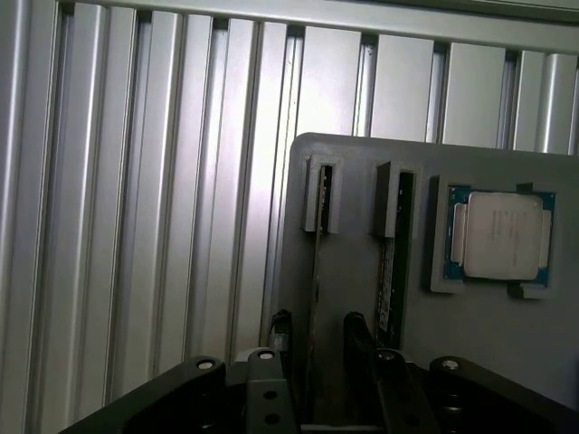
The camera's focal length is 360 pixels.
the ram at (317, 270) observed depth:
17.0 centimeters
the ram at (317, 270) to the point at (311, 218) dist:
2.6 centimeters
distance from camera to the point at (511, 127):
19.4 centimeters
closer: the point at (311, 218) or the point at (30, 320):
The point at (311, 218)
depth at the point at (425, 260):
18.3 centimeters
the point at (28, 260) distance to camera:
18.7 centimeters
